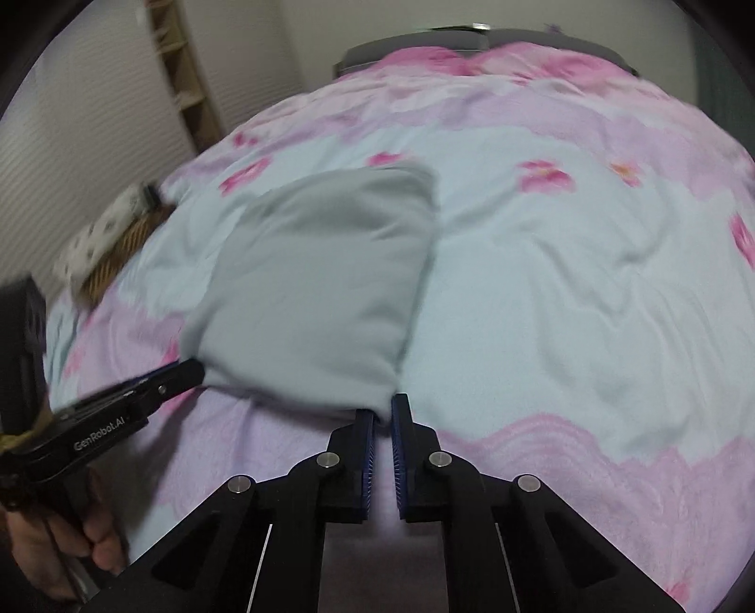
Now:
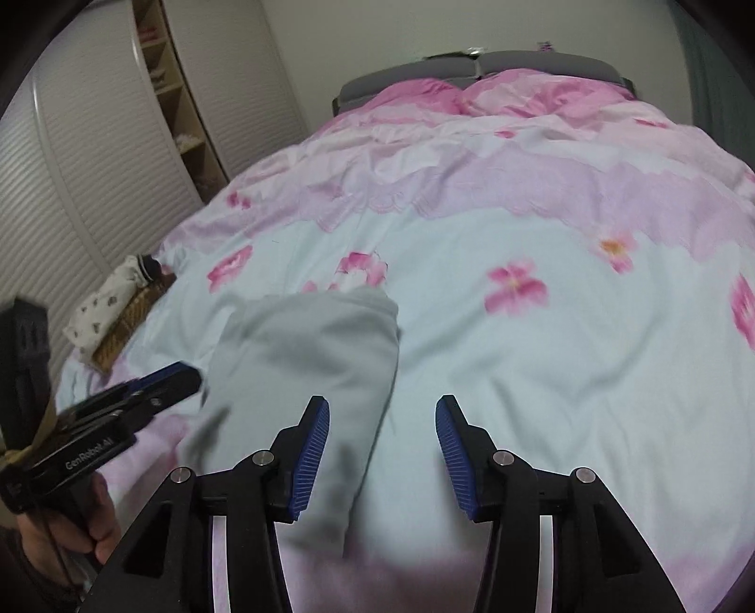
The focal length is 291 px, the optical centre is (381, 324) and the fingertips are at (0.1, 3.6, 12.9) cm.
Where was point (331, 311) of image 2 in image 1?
[371, 176]
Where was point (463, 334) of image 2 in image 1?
[500, 205]
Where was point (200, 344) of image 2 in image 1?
[208, 246]
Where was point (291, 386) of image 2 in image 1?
[320, 247]
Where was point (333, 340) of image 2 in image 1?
[373, 196]
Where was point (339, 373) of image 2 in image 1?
[378, 226]
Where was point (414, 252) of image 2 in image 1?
[443, 151]
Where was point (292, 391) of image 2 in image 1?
[321, 252]
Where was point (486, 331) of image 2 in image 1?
[523, 204]
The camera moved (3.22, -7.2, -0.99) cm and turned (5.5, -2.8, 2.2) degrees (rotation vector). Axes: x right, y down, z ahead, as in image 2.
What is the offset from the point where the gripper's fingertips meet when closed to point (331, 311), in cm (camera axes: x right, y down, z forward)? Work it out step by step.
In image 1: (371, 176)
Lens distortion: too large to triangulate
Estimated depth ~ 19.8 cm
Right of the camera = (x - centre x) * depth / focal length = (331 - 381) * 19.8 / 291 = -3.4 cm
Down from the camera = (y - centre y) * depth / focal length = (311 - 324) * 19.8 / 291 = -0.9 cm
Offset = (right, down, depth) - fingertips = (-3.4, -0.9, 19.8) - (0.1, 3.6, 12.9) = (-3.5, -4.5, 6.9) cm
Between the fingers? no
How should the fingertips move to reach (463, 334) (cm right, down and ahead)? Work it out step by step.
In image 1: (500, 205)
Lens distortion: too large to triangulate
Estimated depth ~ 18.2 cm
Right of the camera = (x - centre x) * depth / focal length = (463 - 381) * 18.2 / 291 = 5.1 cm
Down from the camera = (y - centre y) * depth / focal length = (334 - 324) * 18.2 / 291 = 0.6 cm
Offset = (right, down, depth) - fingertips = (5.1, 0.6, 18.2) - (0.1, 3.6, 12.9) = (5.0, -3.0, 5.3) cm
Between the fingers? no
